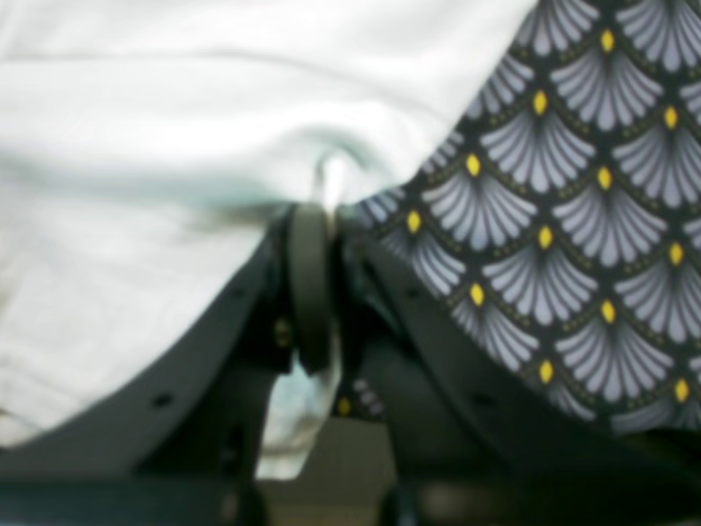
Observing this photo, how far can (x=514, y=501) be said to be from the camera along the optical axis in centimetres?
3.9

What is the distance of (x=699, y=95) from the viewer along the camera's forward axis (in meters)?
0.12

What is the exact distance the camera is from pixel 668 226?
124mm

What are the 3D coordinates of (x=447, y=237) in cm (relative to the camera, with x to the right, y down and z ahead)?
(2.8, -0.7, 11.8)

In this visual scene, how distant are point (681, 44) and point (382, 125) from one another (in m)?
0.09

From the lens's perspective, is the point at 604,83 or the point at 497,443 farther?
the point at 604,83

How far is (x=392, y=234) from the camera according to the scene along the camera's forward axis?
115 millimetres

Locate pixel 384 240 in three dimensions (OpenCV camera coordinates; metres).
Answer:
(0.009, -0.006, 0.115)

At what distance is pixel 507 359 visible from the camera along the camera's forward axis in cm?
12.0

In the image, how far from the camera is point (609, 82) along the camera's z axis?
121 millimetres

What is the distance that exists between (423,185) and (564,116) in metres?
0.05

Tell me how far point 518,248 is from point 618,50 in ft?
0.21

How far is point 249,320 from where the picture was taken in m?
0.07

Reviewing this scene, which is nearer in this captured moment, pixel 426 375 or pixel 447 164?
pixel 426 375

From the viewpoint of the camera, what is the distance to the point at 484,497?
3.9cm

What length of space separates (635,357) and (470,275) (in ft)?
0.18

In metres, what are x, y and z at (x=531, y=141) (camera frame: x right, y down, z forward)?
(0.053, -0.035, 0.120)

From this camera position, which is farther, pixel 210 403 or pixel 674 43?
pixel 674 43

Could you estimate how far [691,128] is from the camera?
0.404ft

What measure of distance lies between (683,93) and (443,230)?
0.08 metres

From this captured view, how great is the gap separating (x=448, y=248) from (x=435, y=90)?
0.147 ft
